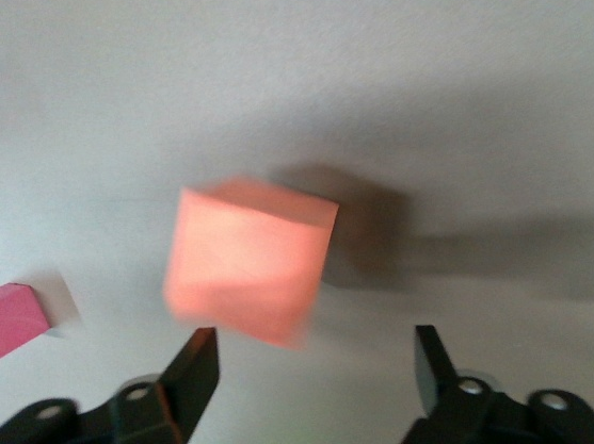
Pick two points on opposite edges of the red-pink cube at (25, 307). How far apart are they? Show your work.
Actual size: about 4.8 cm
Opposite edges: (25, 285), (25, 343)
Size in the image = 343 - 285 = 58 px
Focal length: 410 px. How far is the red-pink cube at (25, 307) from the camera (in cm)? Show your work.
Depth = focal length * actual size / size in the image = 410 * 4.8 / 58 = 33.9 cm
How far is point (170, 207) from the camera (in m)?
0.26
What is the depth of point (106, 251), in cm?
30.7
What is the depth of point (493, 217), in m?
0.19
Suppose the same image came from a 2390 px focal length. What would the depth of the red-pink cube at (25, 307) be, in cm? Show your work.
Depth = focal length * actual size / size in the image = 2390 * 4.8 / 58 = 197.8 cm
